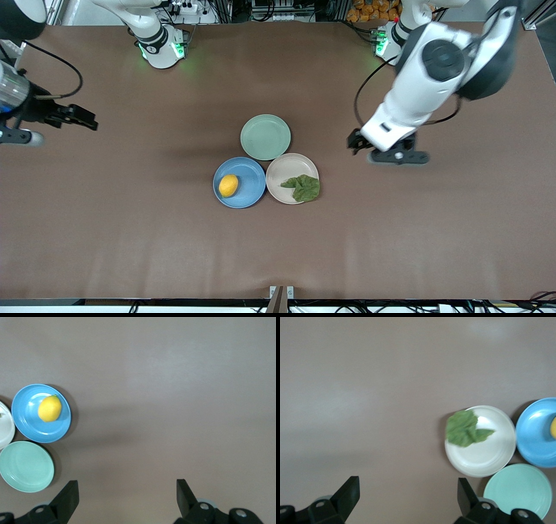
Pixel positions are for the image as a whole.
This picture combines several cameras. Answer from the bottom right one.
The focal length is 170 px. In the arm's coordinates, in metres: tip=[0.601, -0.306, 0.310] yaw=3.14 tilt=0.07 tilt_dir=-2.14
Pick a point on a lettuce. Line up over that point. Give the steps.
Lettuce: pixel (463, 428)
Going straight down, the gripper lands at: (412, 440)
Error right in the image ≈ 0.143 m
Error up in the image ≈ 0.033 m
Image right, in the arm's axes = (cos(yaw), sin(yaw)) = (cos(3.14), sin(3.14)) = (-1.000, 0.002)
Image up, in the arm's axes = (-sin(yaw), cos(yaw)) = (-0.002, -1.000)
Move = error right * image right + error up * image up = 0.143 * (-1.000, 0.002) + 0.033 * (-0.002, -1.000) = (-0.143, -0.033) m
Target = tip + move = (0.601, -0.306) + (-0.143, -0.033) = (0.458, -0.339) m
Length of the move = sqrt((-0.143)^2 + (-0.033)^2) = 0.147 m
Already lined up (within 0.02 m)? 0.147 >= 0.02, so no
